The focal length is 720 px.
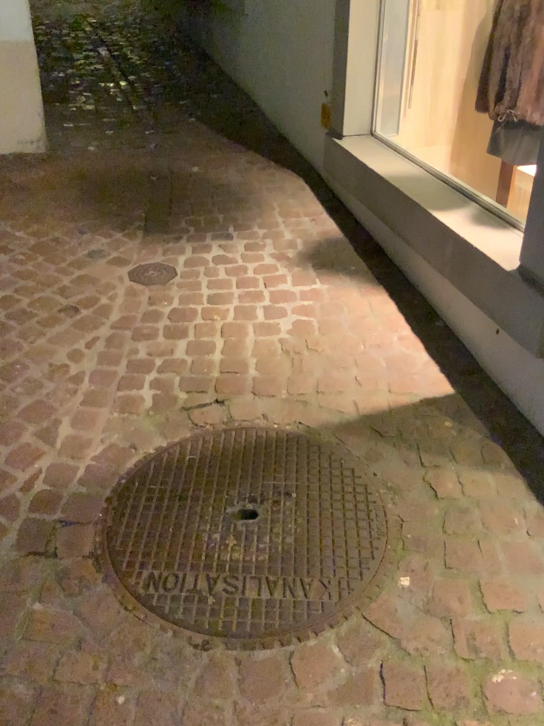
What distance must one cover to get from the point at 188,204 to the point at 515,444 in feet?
6.67

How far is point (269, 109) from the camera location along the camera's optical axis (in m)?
4.43

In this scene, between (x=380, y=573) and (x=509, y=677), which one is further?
(x=380, y=573)

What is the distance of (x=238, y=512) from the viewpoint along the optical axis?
1810 millimetres

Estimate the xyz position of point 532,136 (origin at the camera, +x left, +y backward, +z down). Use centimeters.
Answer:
(-108, -296, -93)

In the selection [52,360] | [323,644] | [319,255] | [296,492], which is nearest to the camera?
[323,644]

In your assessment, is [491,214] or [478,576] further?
[491,214]

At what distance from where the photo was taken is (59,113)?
14.8 feet

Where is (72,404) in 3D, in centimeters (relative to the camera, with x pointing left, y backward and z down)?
(60, -214, 12)

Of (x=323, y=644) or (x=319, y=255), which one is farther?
(x=319, y=255)

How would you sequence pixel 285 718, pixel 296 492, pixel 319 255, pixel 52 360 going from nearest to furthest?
pixel 285 718 → pixel 296 492 → pixel 52 360 → pixel 319 255

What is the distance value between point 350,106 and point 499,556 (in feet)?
7.34

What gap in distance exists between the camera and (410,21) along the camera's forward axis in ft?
10.5

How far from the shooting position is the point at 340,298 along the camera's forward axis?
2.67m

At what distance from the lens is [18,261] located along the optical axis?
2.83m

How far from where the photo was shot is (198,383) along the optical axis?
225cm

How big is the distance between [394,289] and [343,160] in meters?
0.80

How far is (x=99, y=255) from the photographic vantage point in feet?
9.62

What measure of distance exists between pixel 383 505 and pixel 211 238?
1657 millimetres

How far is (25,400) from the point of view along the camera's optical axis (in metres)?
2.14

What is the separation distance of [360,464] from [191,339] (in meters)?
0.79

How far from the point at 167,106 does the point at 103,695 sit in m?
4.15

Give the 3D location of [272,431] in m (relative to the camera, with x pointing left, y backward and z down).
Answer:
(0.00, -2.07, 0.19)
